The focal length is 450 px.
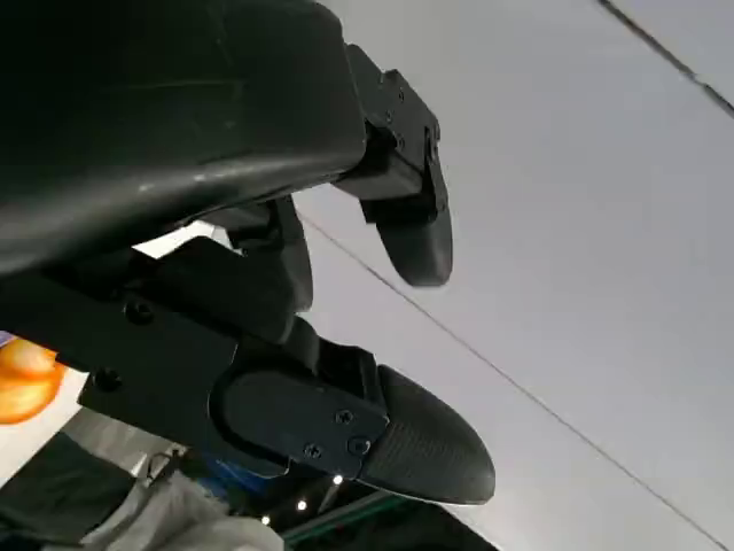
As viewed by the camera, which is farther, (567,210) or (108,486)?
(108,486)

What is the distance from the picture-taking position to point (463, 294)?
23.23 inches

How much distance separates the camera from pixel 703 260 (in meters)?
0.471

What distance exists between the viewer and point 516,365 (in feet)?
2.037

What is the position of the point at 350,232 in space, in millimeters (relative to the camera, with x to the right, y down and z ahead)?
(-30, -59, 594)

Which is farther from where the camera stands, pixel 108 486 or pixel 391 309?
pixel 108 486

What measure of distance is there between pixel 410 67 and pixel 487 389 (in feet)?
1.460

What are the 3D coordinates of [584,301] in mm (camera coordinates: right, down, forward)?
(254, 29, 541)

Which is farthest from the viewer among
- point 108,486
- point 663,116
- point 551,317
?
point 108,486

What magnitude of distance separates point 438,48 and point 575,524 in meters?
0.756

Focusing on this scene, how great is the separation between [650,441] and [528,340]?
0.227 metres

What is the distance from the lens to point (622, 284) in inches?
20.32

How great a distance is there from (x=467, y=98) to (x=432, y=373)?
15.30 inches

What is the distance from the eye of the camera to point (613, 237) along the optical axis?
490 mm

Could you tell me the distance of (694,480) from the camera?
2.040ft

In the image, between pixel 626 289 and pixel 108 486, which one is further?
pixel 108 486

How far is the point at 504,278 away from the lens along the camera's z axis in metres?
0.560

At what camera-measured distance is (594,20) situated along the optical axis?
387 mm

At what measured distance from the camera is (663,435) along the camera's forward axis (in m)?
0.603

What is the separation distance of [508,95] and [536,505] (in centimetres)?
65.4

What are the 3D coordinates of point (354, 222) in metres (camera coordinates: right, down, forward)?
(-0.023, -0.071, 0.585)

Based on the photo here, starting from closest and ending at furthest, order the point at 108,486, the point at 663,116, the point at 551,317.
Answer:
the point at 663,116 < the point at 551,317 < the point at 108,486

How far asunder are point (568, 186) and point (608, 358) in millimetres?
241
